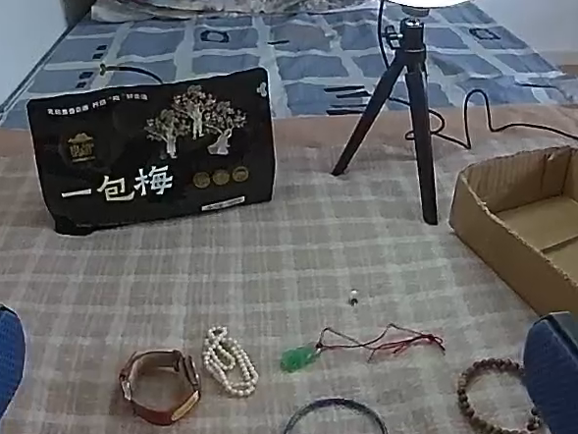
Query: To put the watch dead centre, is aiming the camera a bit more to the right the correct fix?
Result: No.
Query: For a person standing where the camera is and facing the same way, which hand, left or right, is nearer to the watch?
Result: Left.
